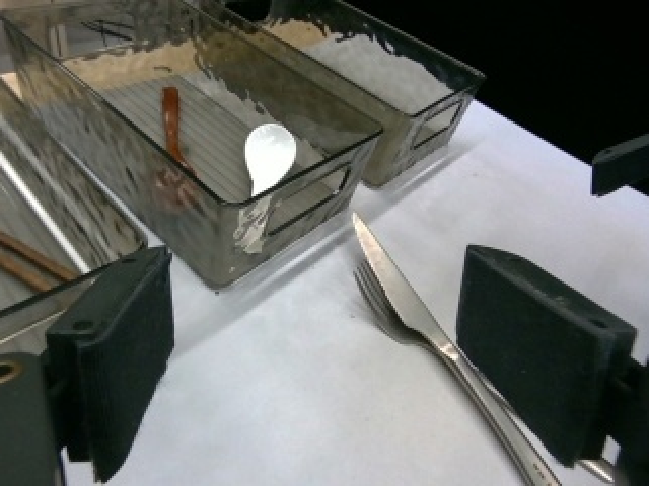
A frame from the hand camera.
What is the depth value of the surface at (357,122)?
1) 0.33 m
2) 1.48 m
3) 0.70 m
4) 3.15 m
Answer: 1
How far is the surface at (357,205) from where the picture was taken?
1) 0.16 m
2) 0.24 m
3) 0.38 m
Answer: 3
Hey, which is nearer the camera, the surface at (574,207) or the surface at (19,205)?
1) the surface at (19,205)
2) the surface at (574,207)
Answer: 1
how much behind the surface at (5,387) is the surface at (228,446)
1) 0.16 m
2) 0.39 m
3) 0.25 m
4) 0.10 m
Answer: 1
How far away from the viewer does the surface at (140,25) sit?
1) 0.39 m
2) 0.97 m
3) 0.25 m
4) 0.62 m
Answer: 1
